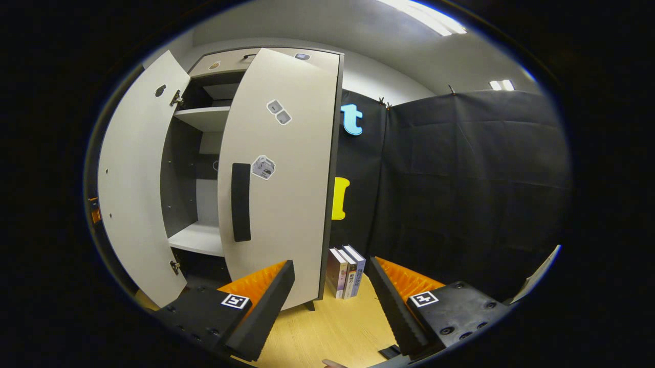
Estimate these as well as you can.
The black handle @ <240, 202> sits 26 centimeters from the camera.
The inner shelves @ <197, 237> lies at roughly 38 centimeters from the camera.
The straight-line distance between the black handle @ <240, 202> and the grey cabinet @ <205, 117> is 36 centimeters.
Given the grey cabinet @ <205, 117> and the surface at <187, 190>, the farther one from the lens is the surface at <187, 190>.
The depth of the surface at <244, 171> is 26 centimeters.
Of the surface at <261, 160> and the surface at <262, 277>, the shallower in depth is the surface at <262, 277>.
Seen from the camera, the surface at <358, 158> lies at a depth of 115 centimeters.
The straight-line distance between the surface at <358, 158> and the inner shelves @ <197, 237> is 109 centimeters.
